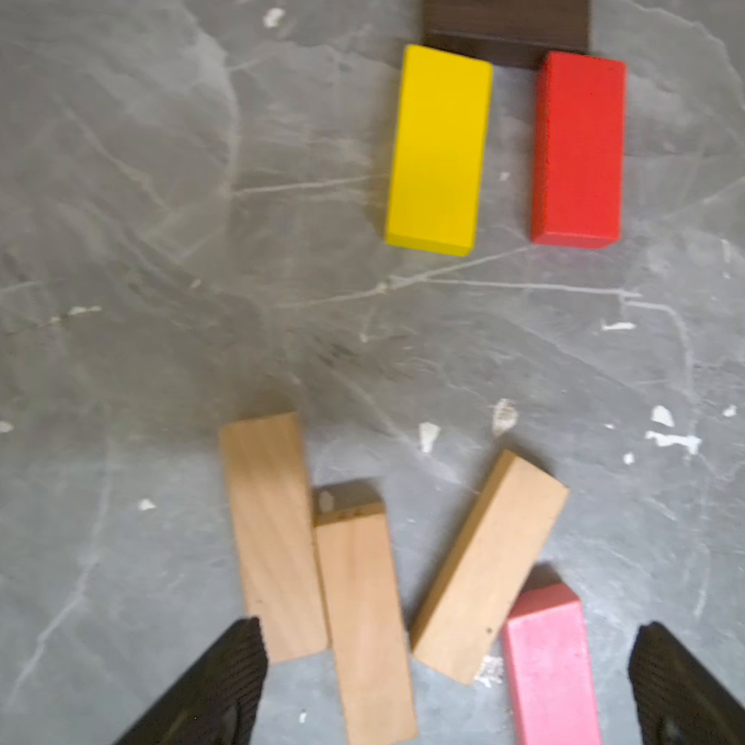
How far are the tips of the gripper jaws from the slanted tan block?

78 millimeters in a straight line.

